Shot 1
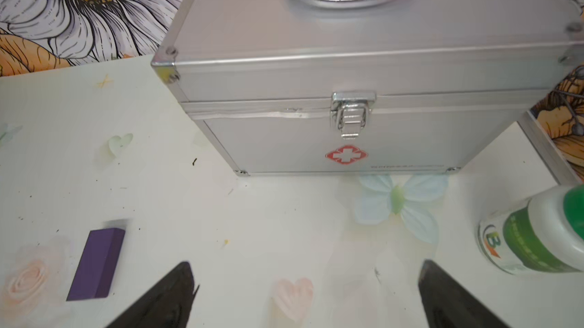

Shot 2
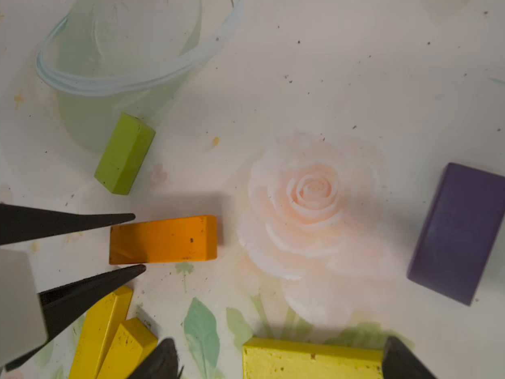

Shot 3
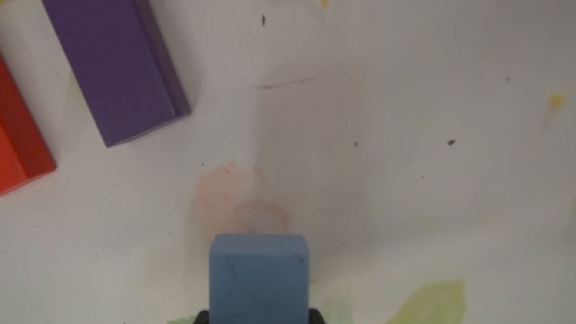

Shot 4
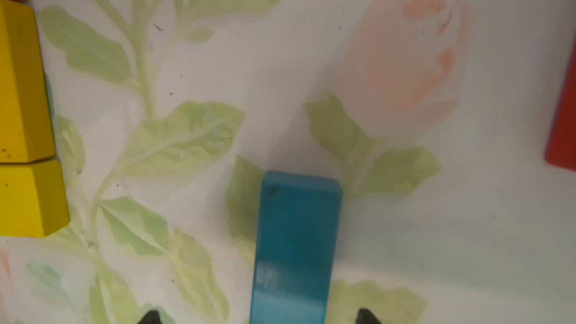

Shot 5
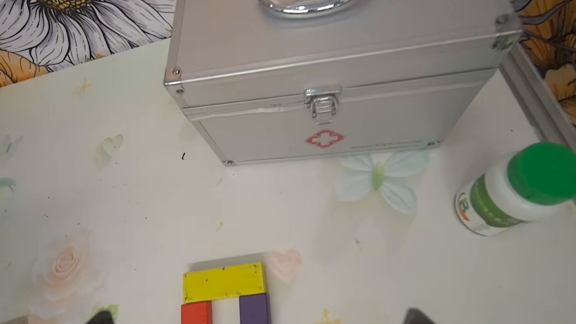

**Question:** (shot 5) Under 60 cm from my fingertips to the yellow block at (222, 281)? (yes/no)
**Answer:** Yes

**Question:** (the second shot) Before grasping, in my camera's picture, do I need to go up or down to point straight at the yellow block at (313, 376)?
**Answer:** Per the wrist feed, pointing the jaws at the yellow block at (313, 376) needs a move down.

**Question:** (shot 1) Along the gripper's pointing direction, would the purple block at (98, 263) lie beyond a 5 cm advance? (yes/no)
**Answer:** Yes

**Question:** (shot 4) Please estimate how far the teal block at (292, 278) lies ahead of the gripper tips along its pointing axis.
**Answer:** Counting only the direction the gripper points, the teal block at (292, 278) is ahead of the jaw tips by 1.4 cm.

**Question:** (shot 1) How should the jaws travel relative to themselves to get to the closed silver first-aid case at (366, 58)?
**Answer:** I can touch the closed silver first-aid case at (366, 58) with my fingertips by moving 3.6 cm to the right, 6.4 cm up and 8.4 cm forward.

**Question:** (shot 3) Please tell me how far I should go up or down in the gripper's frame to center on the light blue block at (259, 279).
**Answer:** In gripper coordinates, the vertical delta from the gripper's pointing axis to the light blue block at (259, 279) is 2.5 cm up.

